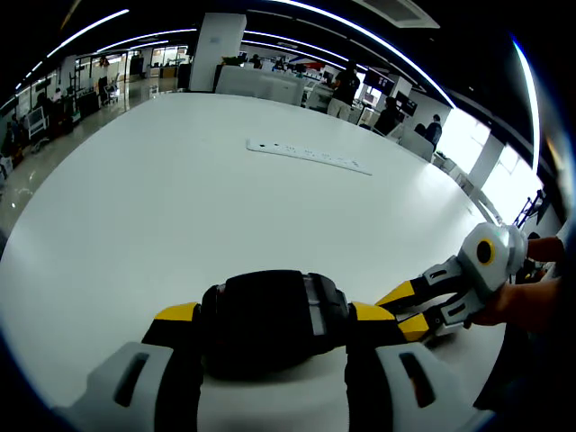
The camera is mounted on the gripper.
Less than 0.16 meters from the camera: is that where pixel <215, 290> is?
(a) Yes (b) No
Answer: (a)
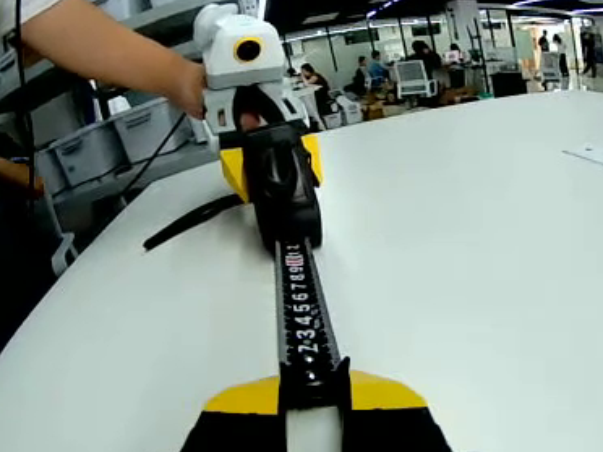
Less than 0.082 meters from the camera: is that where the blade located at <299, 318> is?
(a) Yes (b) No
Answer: (b)
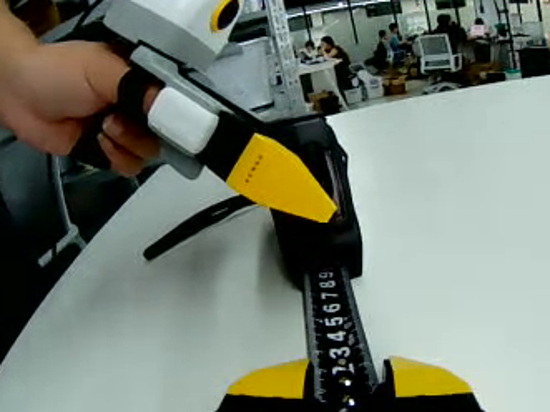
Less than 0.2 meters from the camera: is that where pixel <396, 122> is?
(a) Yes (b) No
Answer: (b)
